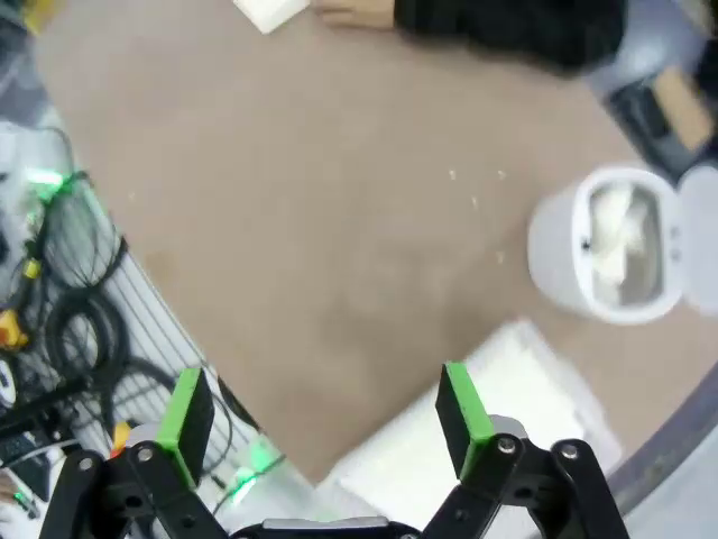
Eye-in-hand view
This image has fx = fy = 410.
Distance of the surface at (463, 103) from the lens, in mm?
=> 443 mm.
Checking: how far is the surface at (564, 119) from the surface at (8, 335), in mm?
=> 1068 mm.
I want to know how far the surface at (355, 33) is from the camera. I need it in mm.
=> 452 mm.
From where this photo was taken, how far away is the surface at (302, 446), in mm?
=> 477 mm.
